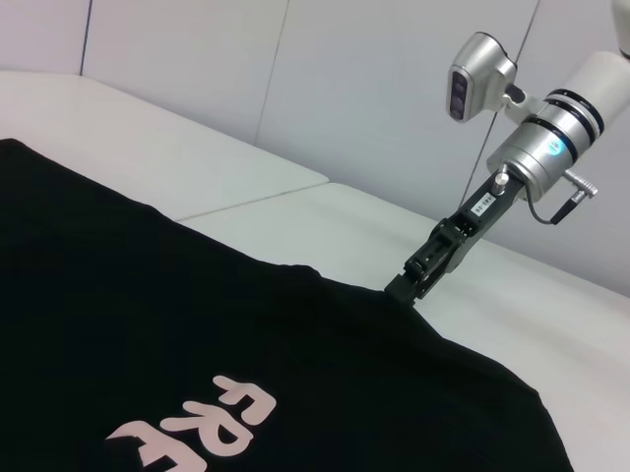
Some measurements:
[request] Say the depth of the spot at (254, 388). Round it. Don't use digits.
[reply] Thirty-eight centimetres
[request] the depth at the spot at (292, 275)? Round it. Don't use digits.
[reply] Fifty-four centimetres
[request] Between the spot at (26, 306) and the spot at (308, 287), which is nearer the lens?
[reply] The spot at (26, 306)
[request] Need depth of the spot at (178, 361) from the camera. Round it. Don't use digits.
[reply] Thirty-eight centimetres
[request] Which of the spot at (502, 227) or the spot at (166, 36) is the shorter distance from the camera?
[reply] The spot at (502, 227)
